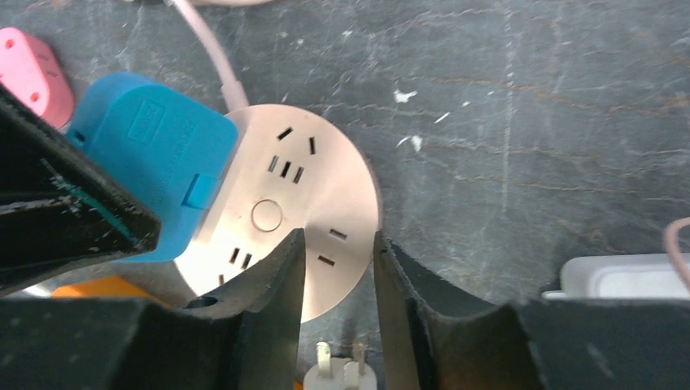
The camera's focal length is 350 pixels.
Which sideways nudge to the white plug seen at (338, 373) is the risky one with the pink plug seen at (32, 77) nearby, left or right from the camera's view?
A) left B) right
A
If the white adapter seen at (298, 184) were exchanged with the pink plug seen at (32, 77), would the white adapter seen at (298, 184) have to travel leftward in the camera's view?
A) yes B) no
A
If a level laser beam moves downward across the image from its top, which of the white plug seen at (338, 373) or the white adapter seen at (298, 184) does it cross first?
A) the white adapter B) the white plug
A
